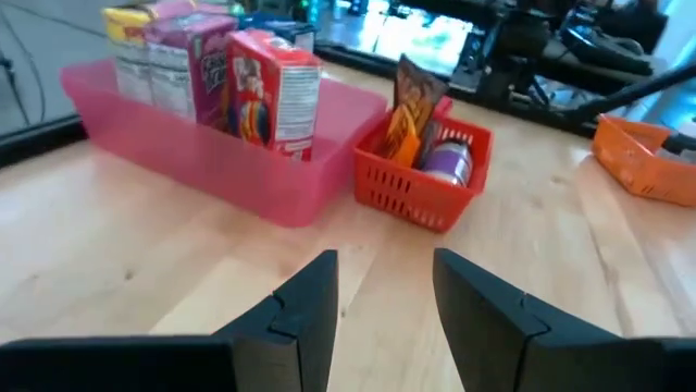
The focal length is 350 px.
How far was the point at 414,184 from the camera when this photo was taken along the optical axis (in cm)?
29.0

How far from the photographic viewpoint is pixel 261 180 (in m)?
0.267

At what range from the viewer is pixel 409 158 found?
11.50 inches

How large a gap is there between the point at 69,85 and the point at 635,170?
2.026ft

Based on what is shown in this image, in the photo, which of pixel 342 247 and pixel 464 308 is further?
pixel 342 247

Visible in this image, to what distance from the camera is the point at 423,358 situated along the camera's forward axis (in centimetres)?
21.7

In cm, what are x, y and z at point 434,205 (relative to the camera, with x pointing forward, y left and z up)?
(29.7, -7.1, -0.5)

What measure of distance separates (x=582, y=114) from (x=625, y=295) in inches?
16.31

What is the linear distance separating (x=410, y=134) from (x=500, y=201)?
16.4 cm

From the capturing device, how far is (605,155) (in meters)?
0.507

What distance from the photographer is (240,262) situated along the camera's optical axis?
0.254 metres

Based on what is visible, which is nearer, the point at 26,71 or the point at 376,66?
the point at 376,66

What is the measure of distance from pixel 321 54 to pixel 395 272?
0.567 m

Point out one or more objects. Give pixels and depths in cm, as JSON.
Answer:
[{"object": "brown packet", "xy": [411, 103], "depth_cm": 28.3}, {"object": "purple jar", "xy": [446, 164], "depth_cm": 32.1}]

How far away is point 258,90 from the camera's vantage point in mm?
263

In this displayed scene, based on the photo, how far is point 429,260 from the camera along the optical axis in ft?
0.950

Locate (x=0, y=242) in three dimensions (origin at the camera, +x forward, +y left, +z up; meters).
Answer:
(0.232, 0.233, -0.028)
